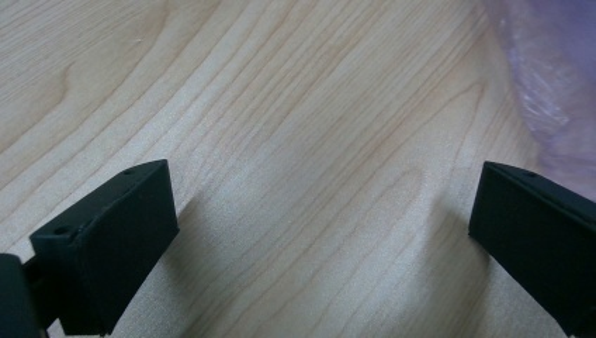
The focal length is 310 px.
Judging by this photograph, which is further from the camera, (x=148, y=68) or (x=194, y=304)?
(x=148, y=68)

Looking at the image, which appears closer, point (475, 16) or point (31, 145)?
point (31, 145)

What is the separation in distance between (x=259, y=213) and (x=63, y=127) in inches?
3.17

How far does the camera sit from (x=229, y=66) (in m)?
0.123

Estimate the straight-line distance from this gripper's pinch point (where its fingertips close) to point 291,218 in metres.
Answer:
0.021

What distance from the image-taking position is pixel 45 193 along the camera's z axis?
10.1 centimetres

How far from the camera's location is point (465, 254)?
9.4 centimetres

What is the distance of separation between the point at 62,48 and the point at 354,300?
0.150 m

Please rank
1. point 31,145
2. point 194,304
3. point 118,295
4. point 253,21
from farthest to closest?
point 253,21, point 31,145, point 194,304, point 118,295

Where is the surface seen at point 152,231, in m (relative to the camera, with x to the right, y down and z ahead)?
(-0.036, 0.015, 0.075)

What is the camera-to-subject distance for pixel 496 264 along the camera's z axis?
3.67 inches

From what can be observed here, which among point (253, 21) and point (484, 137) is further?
point (253, 21)

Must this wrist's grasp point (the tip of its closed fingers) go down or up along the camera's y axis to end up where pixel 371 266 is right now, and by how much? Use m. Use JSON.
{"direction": "down", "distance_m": 0.022}

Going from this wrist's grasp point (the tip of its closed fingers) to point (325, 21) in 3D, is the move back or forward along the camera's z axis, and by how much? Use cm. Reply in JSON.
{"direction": "forward", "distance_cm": 1.9}

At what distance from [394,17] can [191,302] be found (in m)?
0.137

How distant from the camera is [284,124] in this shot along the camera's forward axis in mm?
112

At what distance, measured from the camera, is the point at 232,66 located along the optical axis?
12.3cm

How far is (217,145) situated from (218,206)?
0.022 m

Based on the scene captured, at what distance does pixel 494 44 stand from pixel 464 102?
0.116ft

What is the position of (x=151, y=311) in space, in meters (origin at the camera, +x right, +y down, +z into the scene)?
(-0.042, 0.041, 0.087)

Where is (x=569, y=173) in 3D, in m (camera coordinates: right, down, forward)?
(0.095, 0.002, 0.105)

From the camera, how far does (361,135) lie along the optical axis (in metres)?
0.111

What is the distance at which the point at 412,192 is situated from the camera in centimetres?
10.2

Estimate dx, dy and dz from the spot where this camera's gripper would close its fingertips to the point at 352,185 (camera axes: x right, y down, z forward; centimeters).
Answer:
(0.9, -0.2, -1.0)

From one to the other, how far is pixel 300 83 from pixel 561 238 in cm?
9.2

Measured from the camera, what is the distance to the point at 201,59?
0.124m

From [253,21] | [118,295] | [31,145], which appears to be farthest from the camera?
[253,21]
